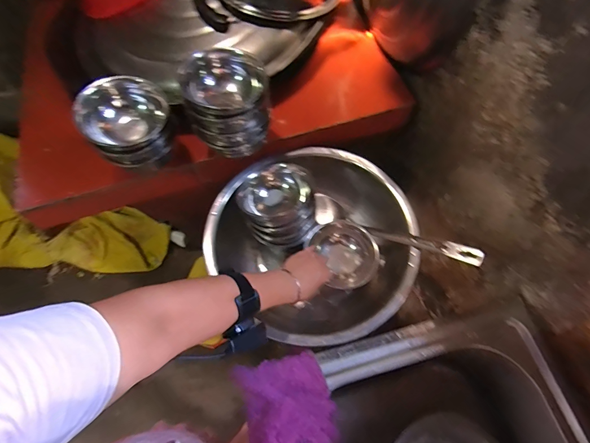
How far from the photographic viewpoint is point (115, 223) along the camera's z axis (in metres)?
1.36

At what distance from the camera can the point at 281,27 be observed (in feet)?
2.40

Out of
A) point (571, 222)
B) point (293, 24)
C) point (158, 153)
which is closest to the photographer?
point (571, 222)

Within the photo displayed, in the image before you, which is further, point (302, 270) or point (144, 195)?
point (144, 195)

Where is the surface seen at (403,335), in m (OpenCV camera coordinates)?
(0.171, 0.180, 0.515)

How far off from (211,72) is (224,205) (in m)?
0.23

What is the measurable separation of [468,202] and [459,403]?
38.9 cm

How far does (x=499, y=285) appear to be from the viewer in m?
0.61

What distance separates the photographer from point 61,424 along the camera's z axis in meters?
0.21

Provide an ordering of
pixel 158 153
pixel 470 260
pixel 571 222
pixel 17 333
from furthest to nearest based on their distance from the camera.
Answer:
pixel 158 153 > pixel 470 260 > pixel 571 222 > pixel 17 333

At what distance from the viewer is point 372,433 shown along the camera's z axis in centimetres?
65.0

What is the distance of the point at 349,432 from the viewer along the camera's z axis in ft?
2.16

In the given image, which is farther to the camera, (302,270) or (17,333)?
(302,270)

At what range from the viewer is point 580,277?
435mm

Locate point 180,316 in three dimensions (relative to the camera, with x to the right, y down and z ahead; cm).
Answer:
(-11.6, 9.7, 34.0)

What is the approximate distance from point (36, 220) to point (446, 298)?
36.21 inches

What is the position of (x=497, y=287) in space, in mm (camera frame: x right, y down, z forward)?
(382, 125, 612)

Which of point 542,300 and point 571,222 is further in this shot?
point 542,300

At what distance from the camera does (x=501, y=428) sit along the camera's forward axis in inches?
23.46

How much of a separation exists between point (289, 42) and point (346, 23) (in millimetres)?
287

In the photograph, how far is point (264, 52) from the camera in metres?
0.73

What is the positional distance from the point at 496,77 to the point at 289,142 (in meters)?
0.37

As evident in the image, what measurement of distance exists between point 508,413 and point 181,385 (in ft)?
3.32
